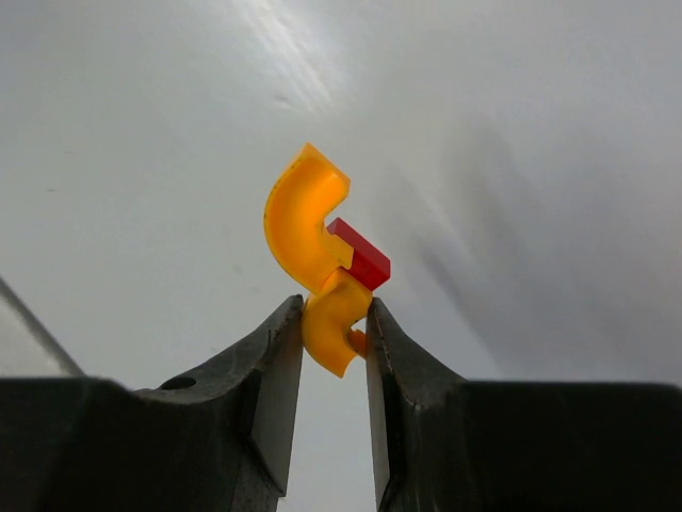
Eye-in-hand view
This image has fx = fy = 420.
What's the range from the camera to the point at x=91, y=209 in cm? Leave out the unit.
26.3
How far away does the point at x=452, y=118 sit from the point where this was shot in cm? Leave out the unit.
17.8
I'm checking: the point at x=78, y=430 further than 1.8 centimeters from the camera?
Yes.
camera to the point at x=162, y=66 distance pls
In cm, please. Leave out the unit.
20.9
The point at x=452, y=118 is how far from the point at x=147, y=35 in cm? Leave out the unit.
15.5
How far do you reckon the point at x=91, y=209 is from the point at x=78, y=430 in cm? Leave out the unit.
27.3
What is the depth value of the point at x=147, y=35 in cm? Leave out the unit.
20.5
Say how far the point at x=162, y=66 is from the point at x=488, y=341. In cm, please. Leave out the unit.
21.7
